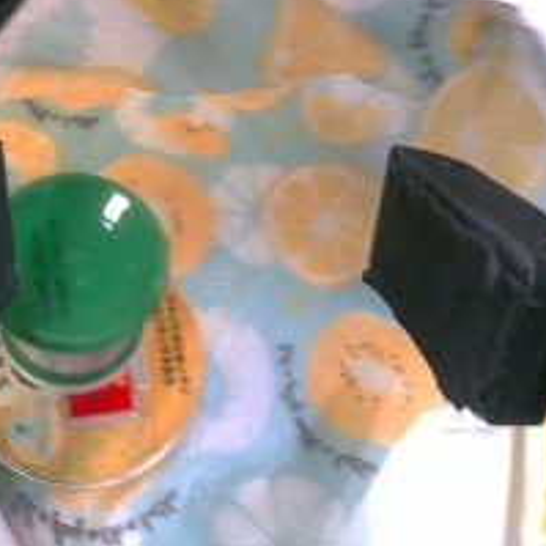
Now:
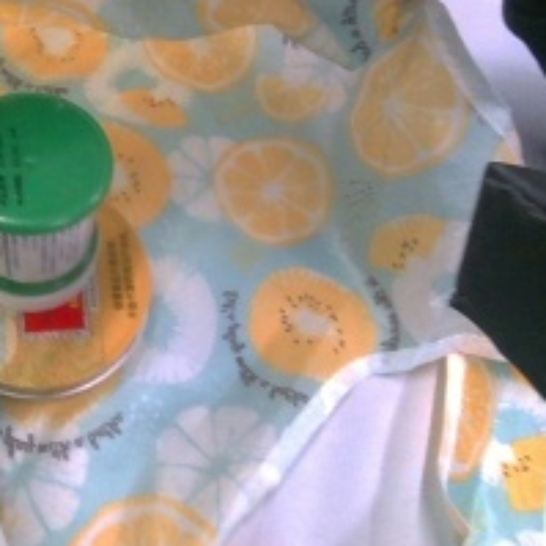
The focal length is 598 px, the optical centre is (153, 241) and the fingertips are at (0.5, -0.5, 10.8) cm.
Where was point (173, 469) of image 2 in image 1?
out of view
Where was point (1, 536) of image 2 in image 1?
out of view
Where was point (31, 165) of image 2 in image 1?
[75, 265]
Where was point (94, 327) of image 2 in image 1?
[145, 408]
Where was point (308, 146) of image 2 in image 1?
[363, 172]
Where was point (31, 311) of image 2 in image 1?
[75, 393]
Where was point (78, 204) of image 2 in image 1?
[131, 313]
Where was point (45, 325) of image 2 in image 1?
[91, 408]
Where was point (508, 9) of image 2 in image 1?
out of view
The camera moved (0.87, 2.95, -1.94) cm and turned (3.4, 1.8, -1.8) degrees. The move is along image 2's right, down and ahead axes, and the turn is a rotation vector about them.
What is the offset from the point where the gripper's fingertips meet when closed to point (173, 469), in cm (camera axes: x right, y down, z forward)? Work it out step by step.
In image 1: out of view, so can't triangulate
Depth ≈ 18.6 cm
Right of the camera = (x − centre x) × depth ÷ focal length = (173 − 153) × 18.6 ÷ 598 = 0.6 cm
Down from the camera = (y − centre y) × depth ÷ focal length = (469 − 241) × 18.6 ÷ 598 = 7.1 cm
From the fingertips = (right, down, depth) − fingertips = (0.6, 7.1, 18.6) − (0.5, -0.5, 10.8) = (0.1, 7.6, 7.8) cm
Between the fingers? no
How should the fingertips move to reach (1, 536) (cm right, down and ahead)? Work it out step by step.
In image 1: out of view, so can't triangulate
Depth ≈ 16.0 cm
Right of the camera = (x − centre x) × depth ÷ focal length = (1 − 153) × 16.0 ÷ 598 = -4.1 cm
Down from the camera = (y − centre y) × depth ÷ focal length = (536 − 241) × 16.0 ÷ 598 = 7.9 cm
From the fingertips = (right, down, depth) − fingertips = (-4.1, 7.9, 16.0) − (0.5, -0.5, 10.8) = (-4.6, 8.4, 5.2) cm
Between the fingers? no
